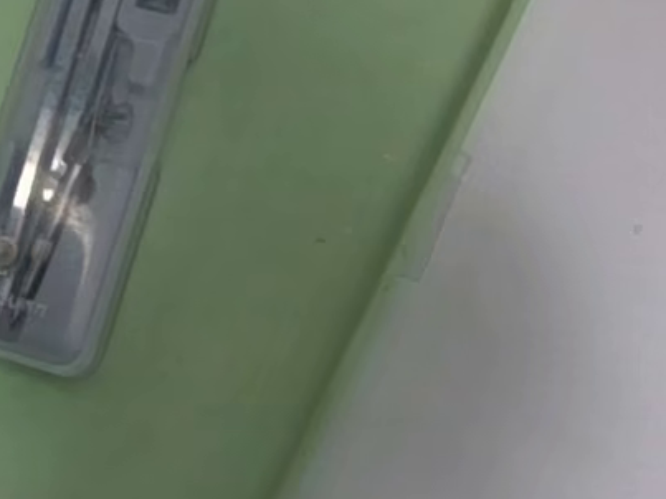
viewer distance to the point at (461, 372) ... 0.23 m
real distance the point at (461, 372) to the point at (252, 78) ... 0.08 m
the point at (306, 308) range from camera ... 0.23 m
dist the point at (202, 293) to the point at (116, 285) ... 0.02 m
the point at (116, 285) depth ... 0.23 m
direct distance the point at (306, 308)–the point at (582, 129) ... 0.07 m
